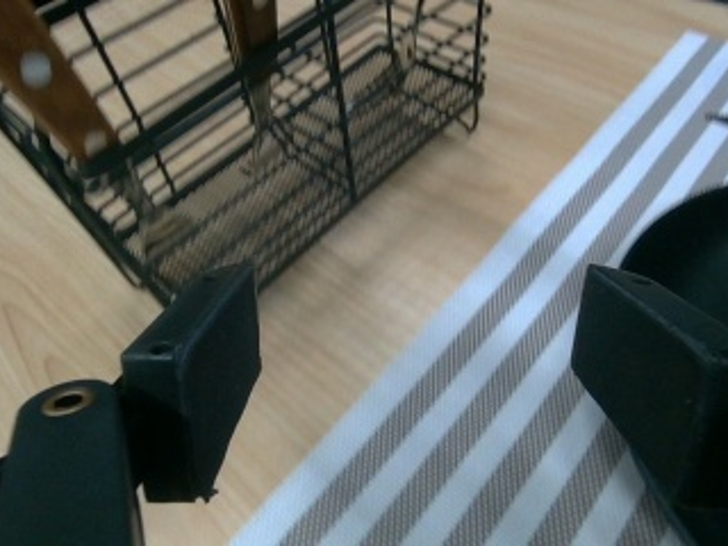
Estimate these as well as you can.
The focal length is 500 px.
Depth-wise, which is further back, the spot at 358,415 or the spot at 76,358?
spot at 76,358
Depth-wise, which is further back, the spot at 665,356 or the spot at 83,331?
spot at 83,331
Depth-wise, which is further back, the spot at 142,139 or the spot at 453,253?
spot at 453,253
Estimate the distance from the camera to the spot at 451,269. I need it in centimetres. Number only.
24.5
Please compute the straight-line distance between the spot at 453,253 and the spot at 451,269. I need it in centimetres. Number only.
1.0
Roughly how far is the spot at 358,415 from the spot at 76,358 in the actual scene? I need it in centimetres. Number only.
14.1
